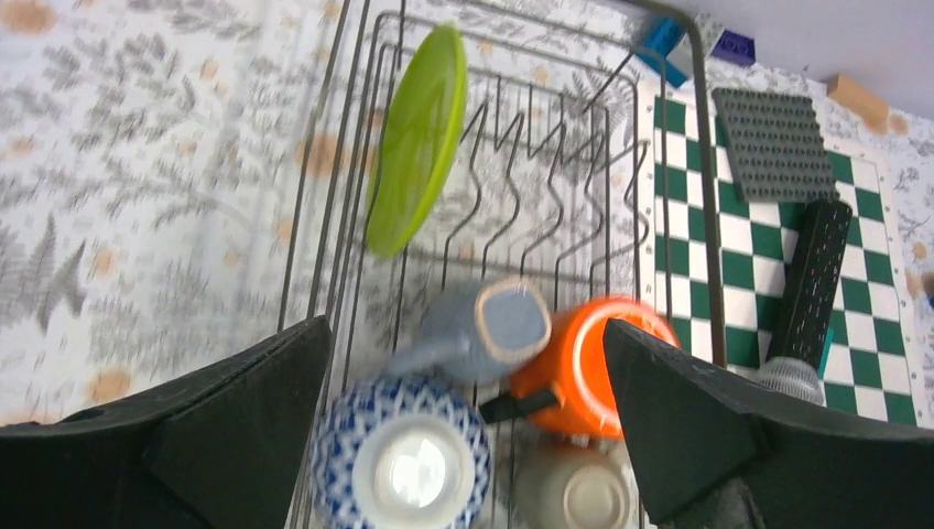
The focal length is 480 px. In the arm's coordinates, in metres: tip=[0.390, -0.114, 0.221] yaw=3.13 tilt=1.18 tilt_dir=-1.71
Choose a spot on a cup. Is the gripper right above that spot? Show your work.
Cup: pixel (485, 322)
Going straight down, the gripper lands at: (400, 365)
Gap right in the picture ≈ 0.040 m
Gap up in the picture ≈ 0.021 m
Picture right, in the arm's axes = (cos(yaw), sin(yaw)) = (cos(3.13), sin(3.13)) = (-1.000, 0.012)
Picture up, in the arm's axes = (-sin(yaw), cos(yaw)) = (-0.012, -1.000)
Move = gap right * picture right + gap up * picture up = 0.040 * (-1.000, 0.012) + 0.021 * (-0.012, -1.000) = (-0.040, -0.021) m
Goal = tip + move = (0.390, -0.114) + (-0.040, -0.021) = (0.350, -0.135) m
Length of the move = sqrt((-0.040)^2 + (-0.021)^2) = 0.045 m
Lined up (within 0.02 m)? 0.045 >= 0.02, so no
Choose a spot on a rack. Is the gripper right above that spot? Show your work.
Rack: pixel (540, 217)
Going straight down, the gripper lands at: (400, 365)
Gap right in the picture ≈ 0.125 m
Gap up in the picture ≈ 0.134 m
Picture right, in the arm's axes = (cos(yaw), sin(yaw)) = (cos(3.13), sin(3.13)) = (-1.000, 0.012)
Picture up, in the arm's axes = (-sin(yaw), cos(yaw)) = (-0.012, -1.000)
Move = gap right * picture right + gap up * picture up = 0.125 * (-1.000, 0.012) + 0.134 * (-0.012, -1.000) = (-0.127, -0.133) m
Goal = tip + move = (0.390, -0.114) + (-0.127, -0.133) = (0.263, -0.247) m
Length of the move = sqrt((-0.127)^2 + (-0.133)^2) = 0.184 m
Lined up (within 0.02 m)? 0.184 >= 0.02, so no
